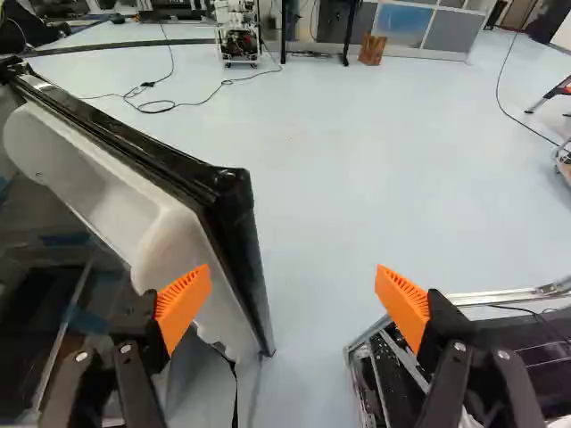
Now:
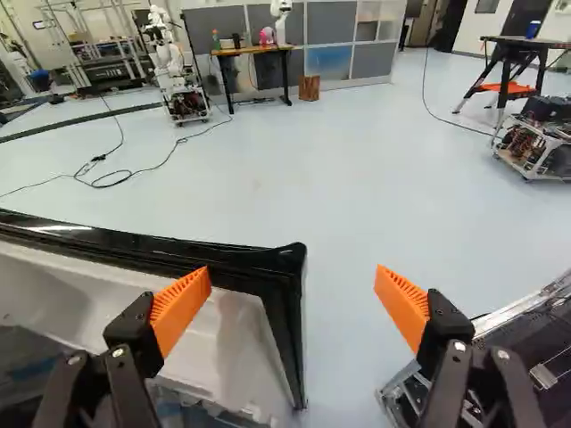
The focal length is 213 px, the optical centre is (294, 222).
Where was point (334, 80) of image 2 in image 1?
[402, 46]
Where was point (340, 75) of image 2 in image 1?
[411, 41]
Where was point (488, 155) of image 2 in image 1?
[549, 168]
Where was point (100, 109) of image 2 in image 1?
[157, 36]
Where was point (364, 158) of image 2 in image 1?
[408, 138]
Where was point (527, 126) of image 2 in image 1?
out of view
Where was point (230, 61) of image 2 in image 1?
[294, 4]
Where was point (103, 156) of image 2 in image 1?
[152, 83]
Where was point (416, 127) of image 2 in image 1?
[478, 118]
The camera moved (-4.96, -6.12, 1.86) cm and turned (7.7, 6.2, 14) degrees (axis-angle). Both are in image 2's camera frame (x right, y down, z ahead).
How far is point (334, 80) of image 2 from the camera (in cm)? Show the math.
In image 1: (402, 46)
Lens distortion: small
Corrected for the turn = (402, 46) rotated by (-7.7, -6.2, -14) degrees = (330, 79)
Disparity in x = 330 - 334 = -4 px, too small to triangulate
Depth ~ 364.6 cm
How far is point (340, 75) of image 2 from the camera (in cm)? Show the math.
In image 1: (411, 41)
Lens distortion: small
Corrected for the turn = (411, 41) rotated by (-7.7, -6.2, -14) degrees = (336, 74)
Disparity in x = 336 - 340 = -4 px, too small to triangulate
Depth ~ 361.4 cm
